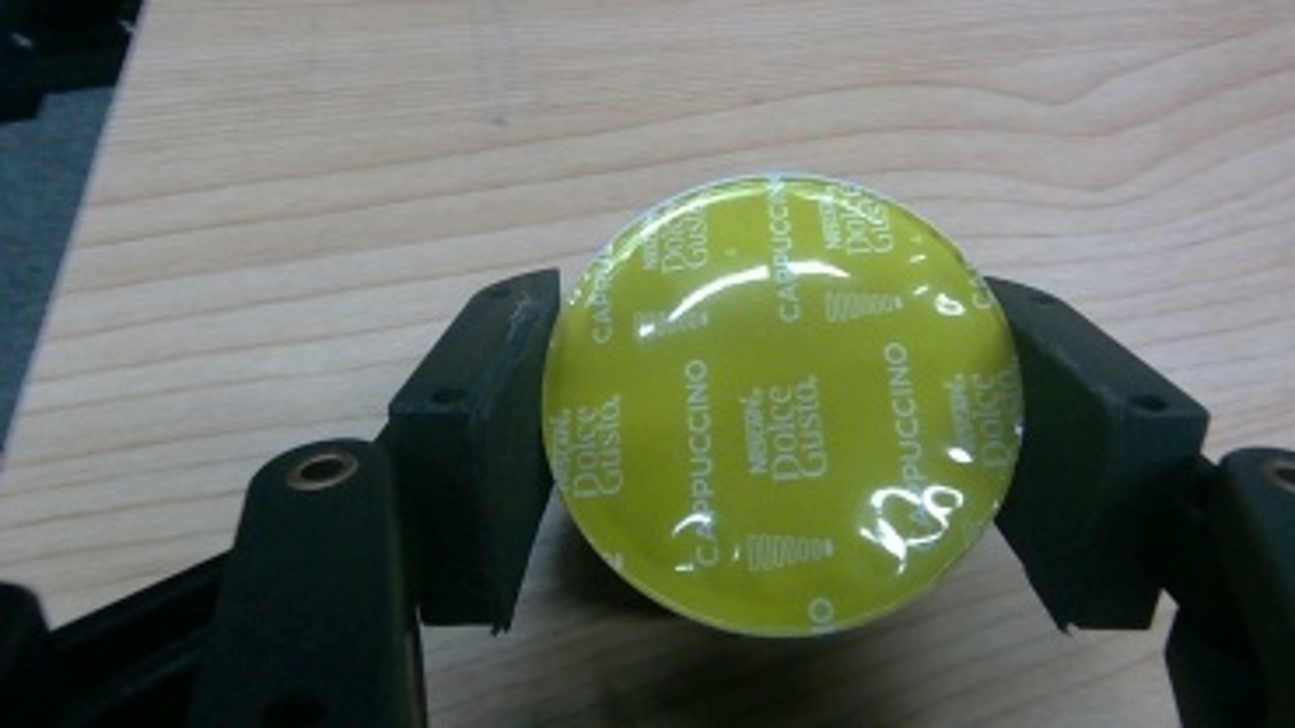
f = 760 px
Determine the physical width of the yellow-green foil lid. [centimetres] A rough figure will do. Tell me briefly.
Probably around 5 cm.
